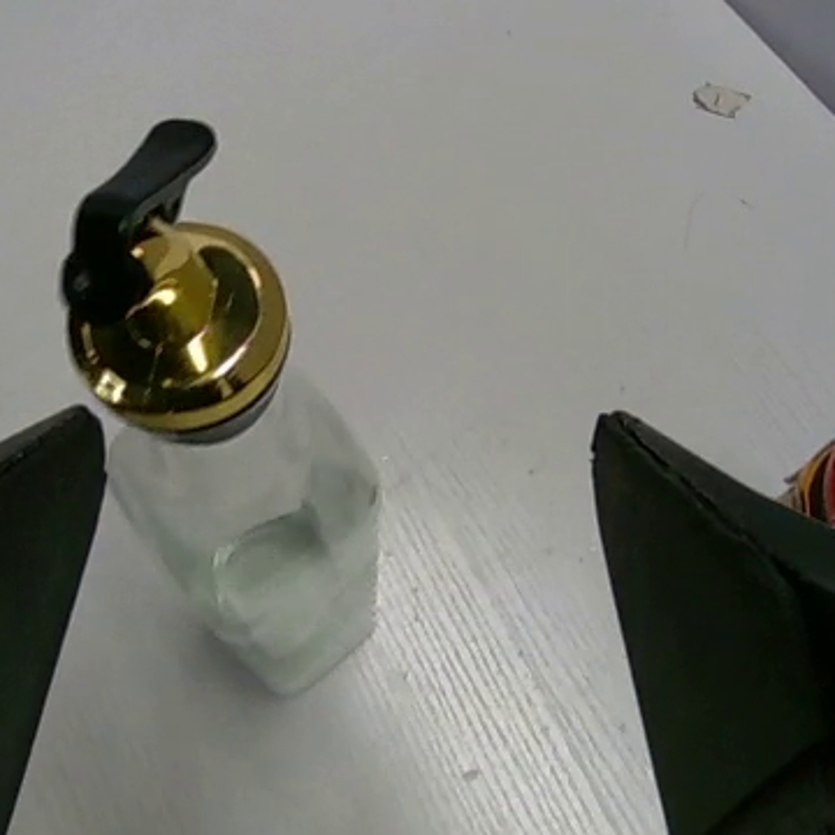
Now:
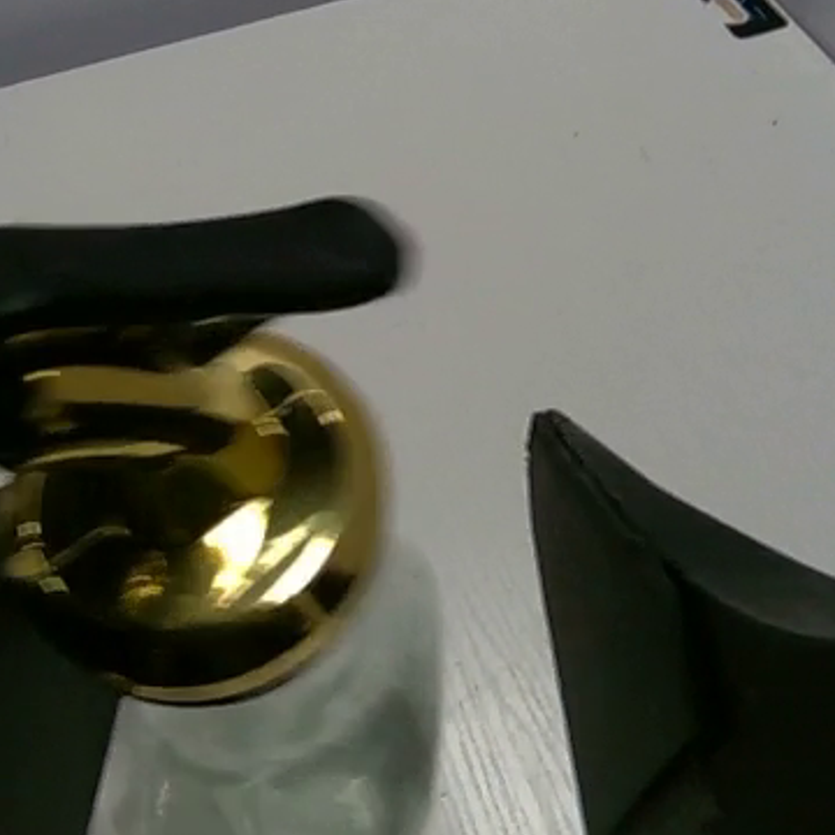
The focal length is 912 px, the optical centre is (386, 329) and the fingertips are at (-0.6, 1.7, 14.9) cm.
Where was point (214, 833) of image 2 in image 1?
[203, 602]
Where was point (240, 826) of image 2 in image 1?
[222, 595]
